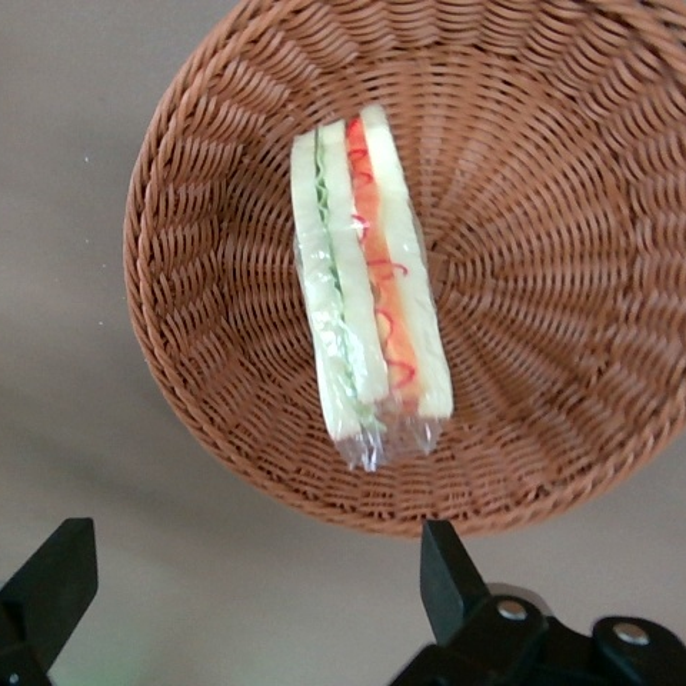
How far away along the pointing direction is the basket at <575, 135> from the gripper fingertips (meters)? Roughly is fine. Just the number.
0.12
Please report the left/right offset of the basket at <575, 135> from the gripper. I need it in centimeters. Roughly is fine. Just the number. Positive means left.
-14
